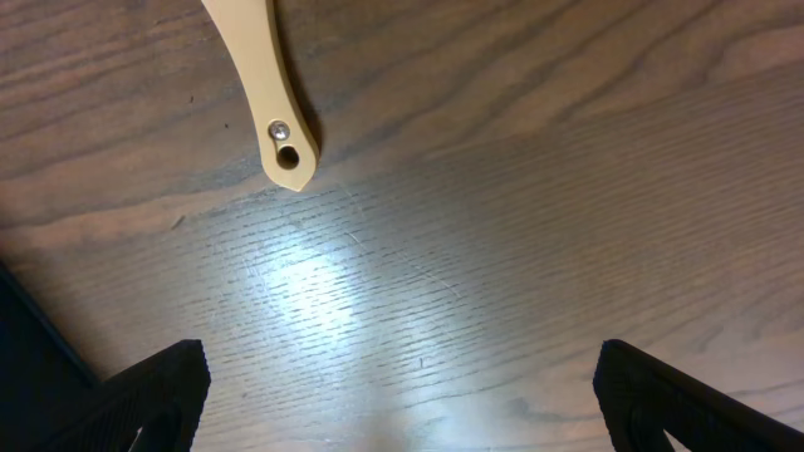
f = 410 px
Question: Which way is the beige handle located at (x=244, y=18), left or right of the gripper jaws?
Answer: The answer is left.

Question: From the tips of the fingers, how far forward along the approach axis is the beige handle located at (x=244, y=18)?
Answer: 4.3 in more.

